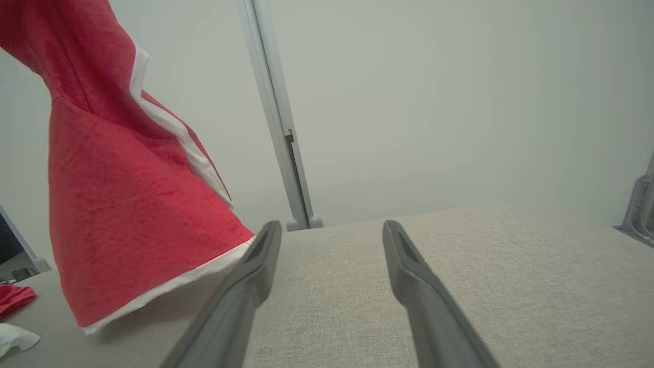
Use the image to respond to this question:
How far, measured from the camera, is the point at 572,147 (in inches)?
25.35

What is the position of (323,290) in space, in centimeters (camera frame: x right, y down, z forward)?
(-0.4, 9.3, 27.2)

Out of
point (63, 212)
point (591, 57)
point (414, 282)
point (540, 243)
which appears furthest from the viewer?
point (591, 57)

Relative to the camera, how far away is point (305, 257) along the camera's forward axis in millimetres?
343

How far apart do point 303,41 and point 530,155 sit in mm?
648

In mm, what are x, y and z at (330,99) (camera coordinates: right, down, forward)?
(7, -258, 623)

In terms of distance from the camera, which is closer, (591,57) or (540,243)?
(540,243)

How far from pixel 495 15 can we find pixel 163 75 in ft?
2.561

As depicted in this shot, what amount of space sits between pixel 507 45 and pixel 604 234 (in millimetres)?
478

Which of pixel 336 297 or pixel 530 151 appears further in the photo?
pixel 530 151

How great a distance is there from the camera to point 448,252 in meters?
0.304

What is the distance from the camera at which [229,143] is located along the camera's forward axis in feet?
2.225

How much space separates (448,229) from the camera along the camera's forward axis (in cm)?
35.9

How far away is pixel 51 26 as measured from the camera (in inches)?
7.12

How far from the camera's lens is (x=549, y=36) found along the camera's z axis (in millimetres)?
544

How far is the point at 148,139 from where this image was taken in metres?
0.230

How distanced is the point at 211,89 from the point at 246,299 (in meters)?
0.687

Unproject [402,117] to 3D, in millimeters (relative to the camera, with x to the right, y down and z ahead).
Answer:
(189, -219, 633)

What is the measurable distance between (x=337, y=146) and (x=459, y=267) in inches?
18.39

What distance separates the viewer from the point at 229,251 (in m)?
0.241

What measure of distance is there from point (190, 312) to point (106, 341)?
0.087 meters

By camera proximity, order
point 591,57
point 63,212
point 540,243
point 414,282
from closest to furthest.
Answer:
point 414,282
point 63,212
point 540,243
point 591,57

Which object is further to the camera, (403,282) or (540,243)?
(540,243)
